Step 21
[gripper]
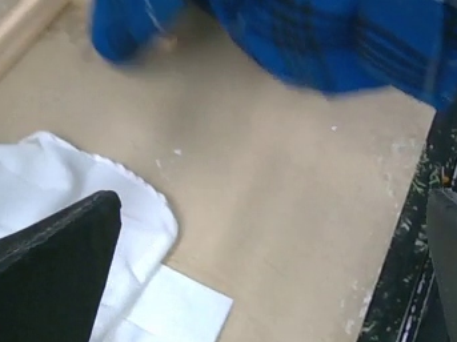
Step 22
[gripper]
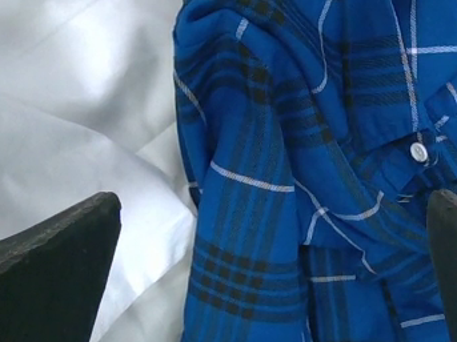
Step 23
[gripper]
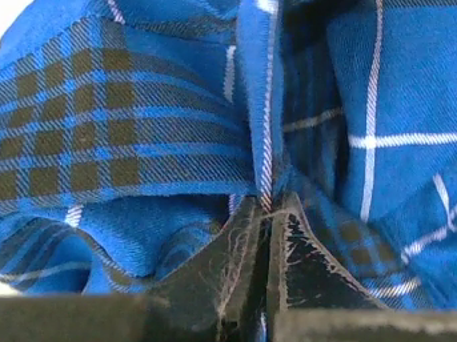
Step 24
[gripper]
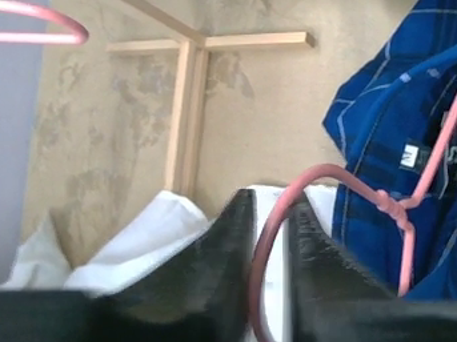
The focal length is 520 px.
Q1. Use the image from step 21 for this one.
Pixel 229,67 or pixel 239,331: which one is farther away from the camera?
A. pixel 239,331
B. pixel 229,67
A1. B

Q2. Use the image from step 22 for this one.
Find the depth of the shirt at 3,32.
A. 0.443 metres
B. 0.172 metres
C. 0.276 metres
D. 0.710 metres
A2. C

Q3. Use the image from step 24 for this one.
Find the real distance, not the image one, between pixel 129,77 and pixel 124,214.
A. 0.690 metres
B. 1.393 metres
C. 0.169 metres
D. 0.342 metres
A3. C

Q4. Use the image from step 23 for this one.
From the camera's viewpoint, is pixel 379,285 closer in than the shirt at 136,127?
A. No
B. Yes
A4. A

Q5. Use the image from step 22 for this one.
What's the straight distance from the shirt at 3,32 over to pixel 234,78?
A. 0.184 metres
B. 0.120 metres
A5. B

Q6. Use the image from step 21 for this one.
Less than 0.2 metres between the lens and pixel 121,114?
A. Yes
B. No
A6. B

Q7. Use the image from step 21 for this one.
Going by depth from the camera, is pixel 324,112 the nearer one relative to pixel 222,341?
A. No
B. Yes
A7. A

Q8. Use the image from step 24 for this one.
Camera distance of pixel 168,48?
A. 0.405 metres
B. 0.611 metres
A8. B

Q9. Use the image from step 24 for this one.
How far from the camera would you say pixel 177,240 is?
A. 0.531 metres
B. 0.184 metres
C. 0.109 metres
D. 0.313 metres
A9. A

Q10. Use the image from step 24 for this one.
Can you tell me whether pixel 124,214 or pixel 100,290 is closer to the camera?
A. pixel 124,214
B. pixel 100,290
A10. B

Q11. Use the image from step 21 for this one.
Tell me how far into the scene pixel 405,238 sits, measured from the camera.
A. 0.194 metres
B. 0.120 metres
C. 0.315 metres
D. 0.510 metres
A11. D

